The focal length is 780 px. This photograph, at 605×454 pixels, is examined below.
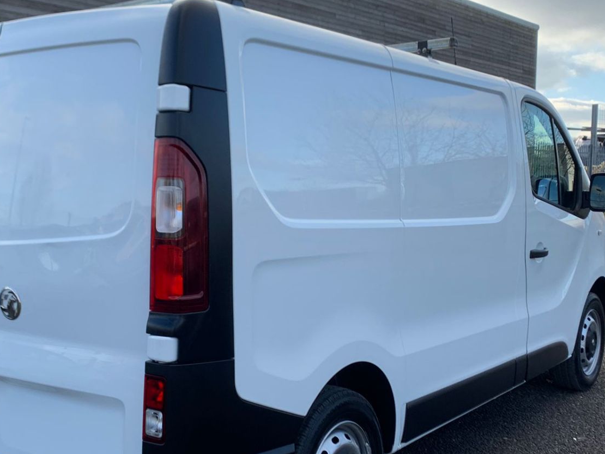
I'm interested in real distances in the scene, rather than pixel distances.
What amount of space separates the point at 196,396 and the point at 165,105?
2.84ft

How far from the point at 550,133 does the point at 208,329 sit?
3162 mm

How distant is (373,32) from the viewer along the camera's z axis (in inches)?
846

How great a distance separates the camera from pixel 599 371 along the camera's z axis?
5.89 metres

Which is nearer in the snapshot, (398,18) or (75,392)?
(75,392)

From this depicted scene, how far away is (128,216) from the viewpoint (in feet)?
7.73

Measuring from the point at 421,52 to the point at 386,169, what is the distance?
102 cm

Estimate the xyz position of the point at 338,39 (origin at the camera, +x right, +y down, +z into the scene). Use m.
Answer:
(0.13, -0.70, 2.96)

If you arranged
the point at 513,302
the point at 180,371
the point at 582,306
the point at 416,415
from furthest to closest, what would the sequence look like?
the point at 582,306
the point at 513,302
the point at 416,415
the point at 180,371

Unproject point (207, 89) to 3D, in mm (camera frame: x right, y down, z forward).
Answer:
(-287, -413, 2340)

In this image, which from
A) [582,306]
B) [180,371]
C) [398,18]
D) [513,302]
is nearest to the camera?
[180,371]

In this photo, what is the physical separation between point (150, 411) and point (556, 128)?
3.51 m

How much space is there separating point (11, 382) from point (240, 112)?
1.20 m

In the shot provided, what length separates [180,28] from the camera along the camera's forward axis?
2.33 m

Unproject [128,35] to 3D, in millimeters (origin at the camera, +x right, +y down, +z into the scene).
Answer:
(-543, -596, 2418)

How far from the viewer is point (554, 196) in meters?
4.72

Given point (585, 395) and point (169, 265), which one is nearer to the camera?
point (169, 265)

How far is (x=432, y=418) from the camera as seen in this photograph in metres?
3.49

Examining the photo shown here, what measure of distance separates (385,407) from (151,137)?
5.08 ft

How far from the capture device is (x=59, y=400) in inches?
97.8

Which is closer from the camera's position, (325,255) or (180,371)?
(180,371)

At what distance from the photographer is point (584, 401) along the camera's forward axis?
532 cm

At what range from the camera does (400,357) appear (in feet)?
10.6
